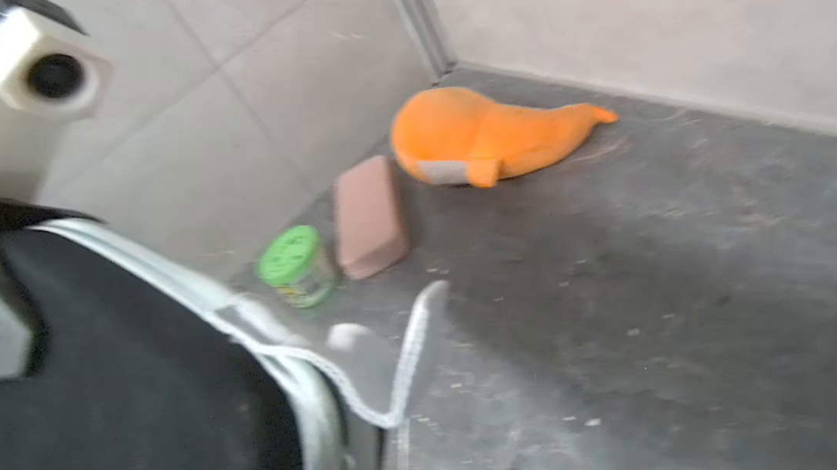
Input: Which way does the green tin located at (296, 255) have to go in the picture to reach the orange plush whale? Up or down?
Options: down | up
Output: up
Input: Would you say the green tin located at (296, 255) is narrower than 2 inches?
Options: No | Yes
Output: No
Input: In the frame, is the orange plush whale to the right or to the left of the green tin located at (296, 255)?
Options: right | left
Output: right
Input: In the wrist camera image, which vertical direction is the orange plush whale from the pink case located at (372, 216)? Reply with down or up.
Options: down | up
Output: up
